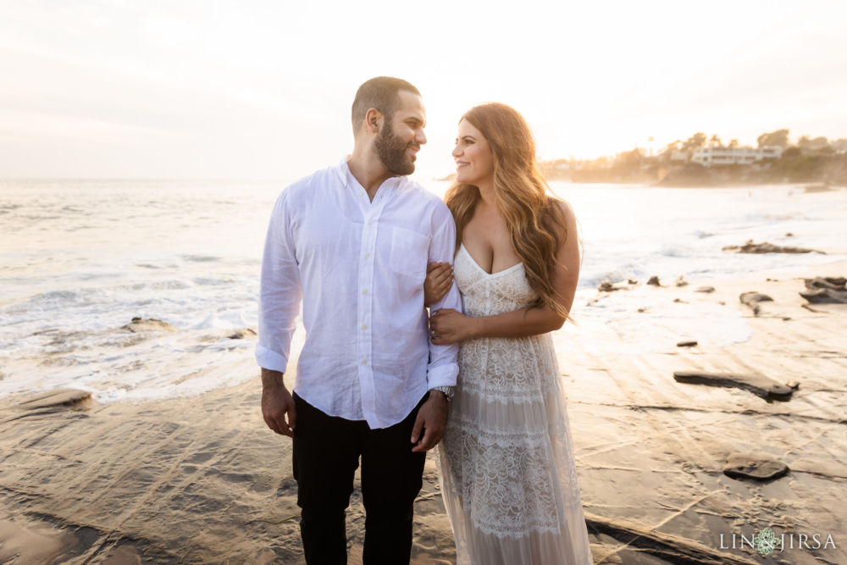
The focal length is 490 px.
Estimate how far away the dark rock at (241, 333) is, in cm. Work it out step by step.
Endpoints: (227, 337), (255, 331)
Physical size ~ 39.6 cm
Apparent size = sqrt((255 - 227)**2 + (337 - 331)**2) = 29 px
Distance = focal length * physical size / apparent size = 490 * 39.6 / 29 = 669.1 cm
